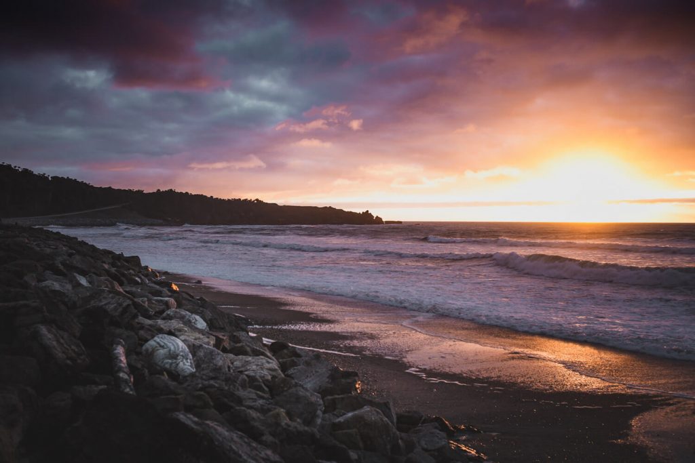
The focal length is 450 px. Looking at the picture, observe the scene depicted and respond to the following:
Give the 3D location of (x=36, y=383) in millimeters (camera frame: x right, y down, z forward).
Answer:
(-1662, 812, 2422)

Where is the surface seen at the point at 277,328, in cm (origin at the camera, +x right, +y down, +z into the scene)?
(-118, 165, 772)

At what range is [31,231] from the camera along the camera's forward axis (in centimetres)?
1182

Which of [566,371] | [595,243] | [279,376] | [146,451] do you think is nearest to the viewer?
[146,451]

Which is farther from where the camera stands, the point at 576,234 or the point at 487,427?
the point at 576,234

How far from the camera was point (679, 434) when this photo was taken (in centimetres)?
385

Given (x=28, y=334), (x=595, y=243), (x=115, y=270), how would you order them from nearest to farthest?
1. (x=28, y=334)
2. (x=115, y=270)
3. (x=595, y=243)

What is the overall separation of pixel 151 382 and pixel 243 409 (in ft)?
1.89

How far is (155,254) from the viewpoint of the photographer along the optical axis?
2505 centimetres

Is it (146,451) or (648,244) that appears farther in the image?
(648,244)

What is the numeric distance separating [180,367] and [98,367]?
54 cm

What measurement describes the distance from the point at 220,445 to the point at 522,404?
3.34 meters

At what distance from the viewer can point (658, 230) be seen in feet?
217

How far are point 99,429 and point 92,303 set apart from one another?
2.10 meters

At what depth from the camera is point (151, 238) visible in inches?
1570

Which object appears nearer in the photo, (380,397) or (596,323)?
(380,397)

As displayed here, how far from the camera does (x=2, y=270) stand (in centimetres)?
449

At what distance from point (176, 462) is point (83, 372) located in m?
0.97

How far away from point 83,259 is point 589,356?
25.4 feet

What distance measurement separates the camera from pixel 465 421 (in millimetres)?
4055

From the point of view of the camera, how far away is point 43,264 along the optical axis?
5.47 m

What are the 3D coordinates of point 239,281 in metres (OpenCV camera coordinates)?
(-3.55, 1.66, 14.96)

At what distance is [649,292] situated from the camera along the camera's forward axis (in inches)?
493
